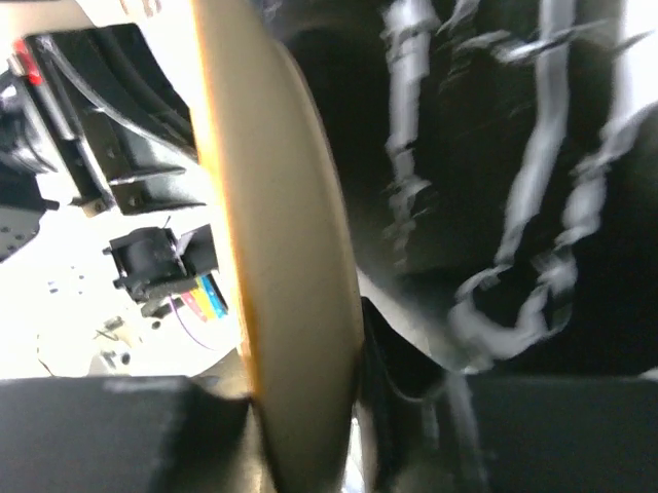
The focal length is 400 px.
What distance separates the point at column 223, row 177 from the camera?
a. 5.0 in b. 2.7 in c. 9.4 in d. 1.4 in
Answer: b
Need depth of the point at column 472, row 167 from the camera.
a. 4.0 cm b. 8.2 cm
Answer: b
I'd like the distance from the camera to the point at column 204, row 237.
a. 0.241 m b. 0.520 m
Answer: b
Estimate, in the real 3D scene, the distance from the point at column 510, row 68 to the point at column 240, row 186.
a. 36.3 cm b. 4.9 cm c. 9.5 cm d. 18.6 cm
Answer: b
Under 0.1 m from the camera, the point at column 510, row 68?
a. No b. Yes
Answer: b
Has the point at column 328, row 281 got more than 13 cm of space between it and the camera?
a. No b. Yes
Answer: a
